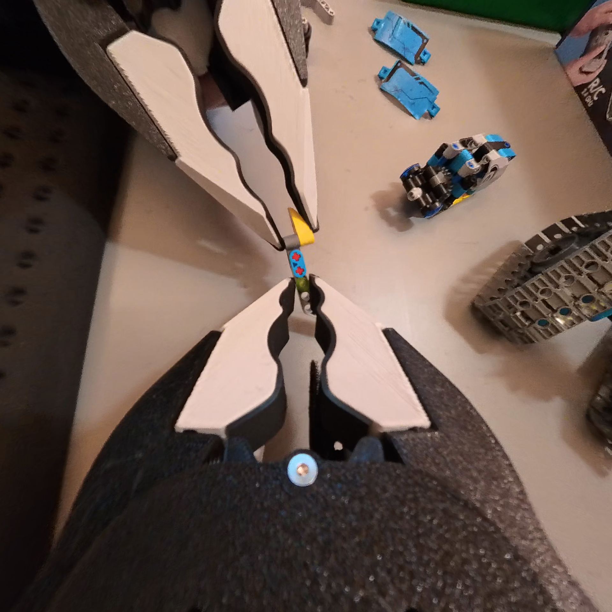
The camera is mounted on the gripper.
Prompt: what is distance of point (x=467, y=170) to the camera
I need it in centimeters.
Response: 18.2 centimeters

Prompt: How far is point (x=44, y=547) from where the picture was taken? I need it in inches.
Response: 4.8 inches

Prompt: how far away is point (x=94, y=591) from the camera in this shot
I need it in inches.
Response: 1.5 inches

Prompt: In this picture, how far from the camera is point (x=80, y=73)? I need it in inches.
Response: 3.8 inches

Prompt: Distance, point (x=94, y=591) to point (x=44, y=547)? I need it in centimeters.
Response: 14.5 centimeters

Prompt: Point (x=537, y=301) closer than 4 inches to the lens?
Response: no

